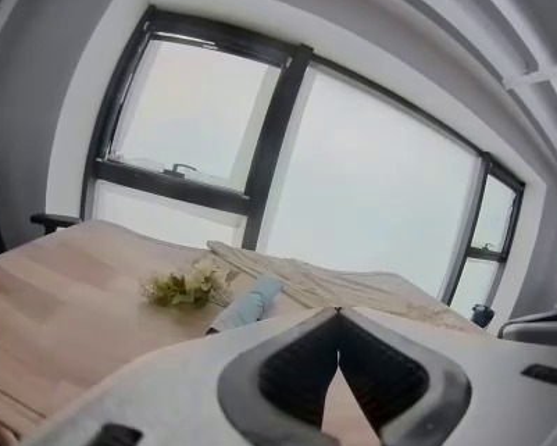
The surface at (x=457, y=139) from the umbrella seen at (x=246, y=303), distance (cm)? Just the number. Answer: 173.0
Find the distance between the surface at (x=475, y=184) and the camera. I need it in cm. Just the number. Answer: 124.2
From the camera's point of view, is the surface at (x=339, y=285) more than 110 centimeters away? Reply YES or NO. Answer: NO
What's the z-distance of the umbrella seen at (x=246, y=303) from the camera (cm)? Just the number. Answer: 42.1
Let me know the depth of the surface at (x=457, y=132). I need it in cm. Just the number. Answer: 109.8
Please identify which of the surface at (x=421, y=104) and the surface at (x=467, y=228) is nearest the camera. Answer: surface at (x=421, y=104)
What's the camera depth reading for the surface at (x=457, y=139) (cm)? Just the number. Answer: 111.8
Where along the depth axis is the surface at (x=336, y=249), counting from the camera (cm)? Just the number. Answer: 125.5
